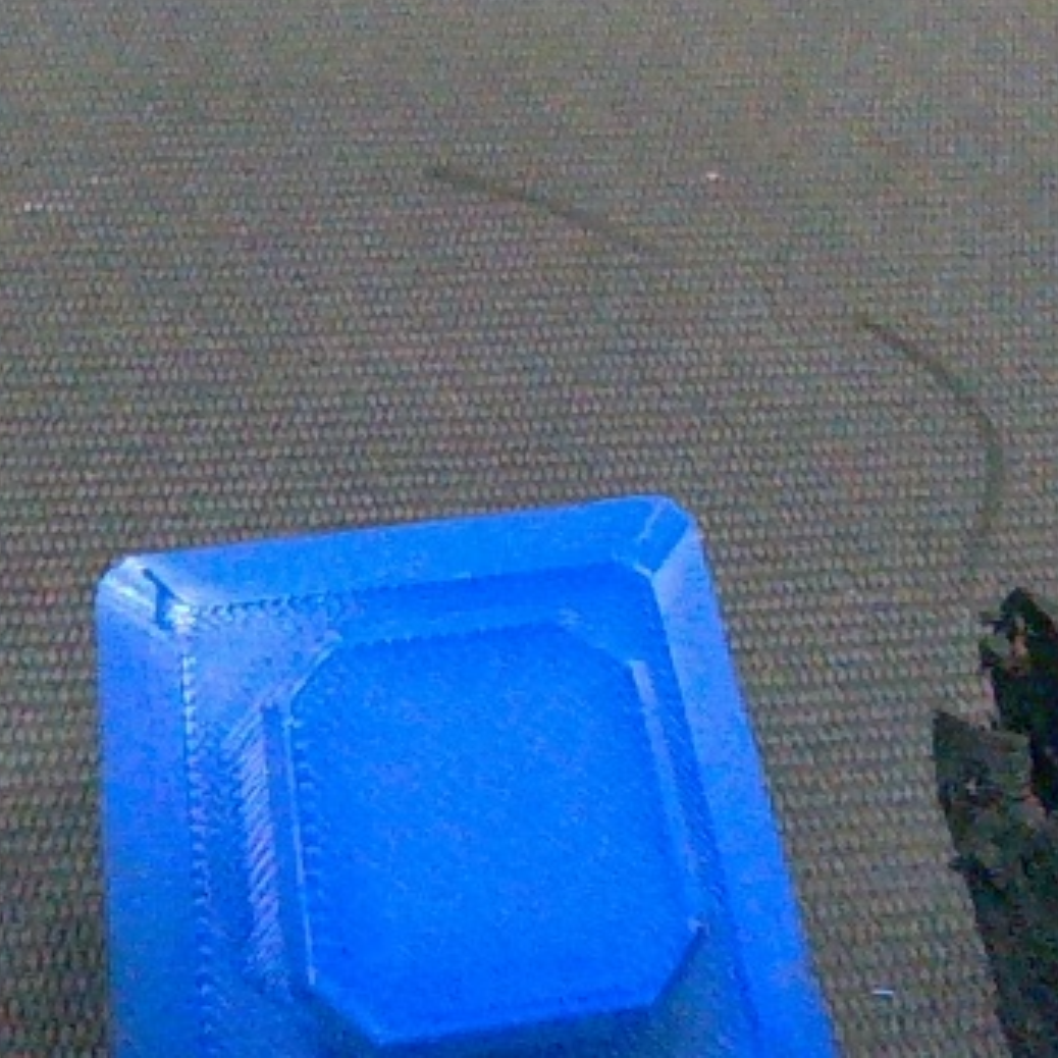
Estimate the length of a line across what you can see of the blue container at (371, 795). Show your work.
True size ≈ 4.5 cm
Opposite edges: (105, 809), (759, 776)
Apparent size = sqrt((759 - 105)^2 + (809 - 776)^2) = 655 px
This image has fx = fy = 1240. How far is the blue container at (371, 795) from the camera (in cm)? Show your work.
Depth = focal length * true size / apparent size = 1240 * 4.5 / 655 = 8.5 cm
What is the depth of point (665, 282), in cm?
19.1
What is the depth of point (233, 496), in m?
0.169
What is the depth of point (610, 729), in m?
0.084
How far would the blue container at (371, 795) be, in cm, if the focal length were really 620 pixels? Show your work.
Depth = focal length * true size / apparent size = 620 * 4.5 / 655 = 4.3 cm
